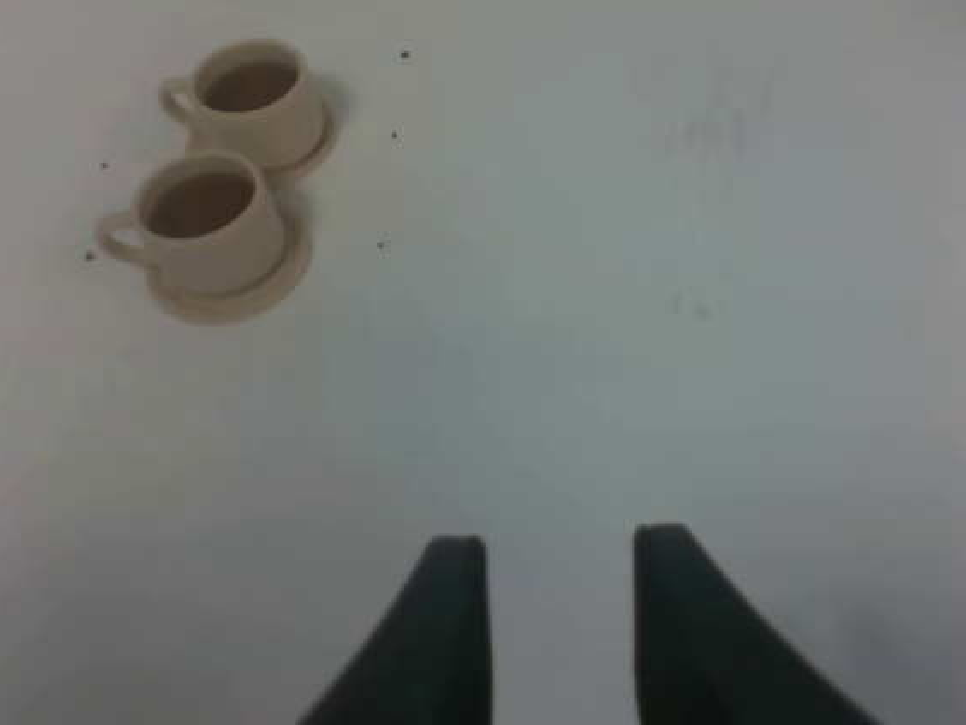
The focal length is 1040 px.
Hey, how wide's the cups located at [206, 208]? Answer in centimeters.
around 5.8cm
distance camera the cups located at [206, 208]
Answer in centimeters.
around 46.0cm
